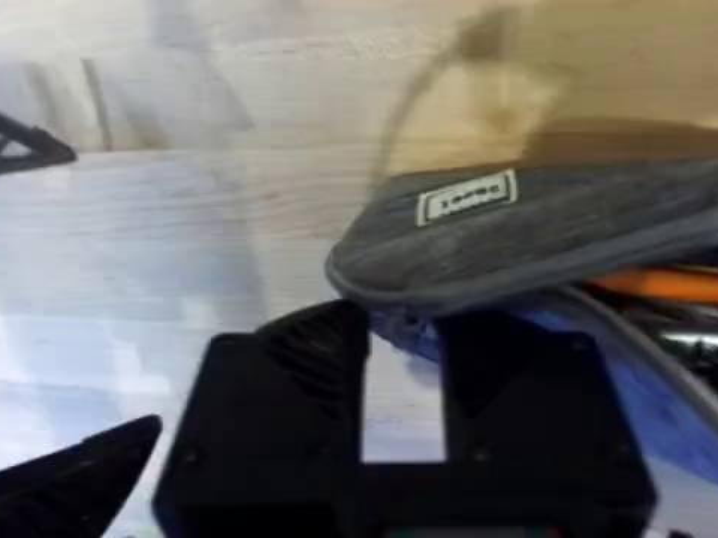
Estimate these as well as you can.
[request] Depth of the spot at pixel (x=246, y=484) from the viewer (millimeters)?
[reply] 101 millimeters
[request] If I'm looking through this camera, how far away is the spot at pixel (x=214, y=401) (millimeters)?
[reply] 125 millimeters
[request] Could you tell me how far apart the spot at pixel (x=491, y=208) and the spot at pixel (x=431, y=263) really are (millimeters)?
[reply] 32 millimeters
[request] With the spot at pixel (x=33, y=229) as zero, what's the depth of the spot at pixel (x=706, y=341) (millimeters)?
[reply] -126 millimeters
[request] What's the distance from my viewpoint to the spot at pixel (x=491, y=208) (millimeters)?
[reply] 199 millimeters
